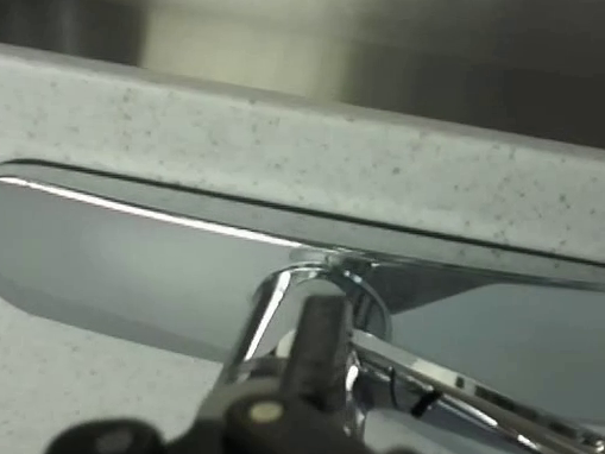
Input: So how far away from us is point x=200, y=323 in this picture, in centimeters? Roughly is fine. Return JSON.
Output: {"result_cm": 30}
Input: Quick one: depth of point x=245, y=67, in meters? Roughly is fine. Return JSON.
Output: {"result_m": 0.38}
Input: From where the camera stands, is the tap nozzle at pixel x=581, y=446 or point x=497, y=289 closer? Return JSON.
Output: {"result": "tap nozzle at pixel x=581, y=446"}
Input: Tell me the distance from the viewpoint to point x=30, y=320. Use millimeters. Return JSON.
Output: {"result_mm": 331}
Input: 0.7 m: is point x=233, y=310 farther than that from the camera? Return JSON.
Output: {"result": false}
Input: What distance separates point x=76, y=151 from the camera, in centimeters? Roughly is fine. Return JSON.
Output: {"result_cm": 29}
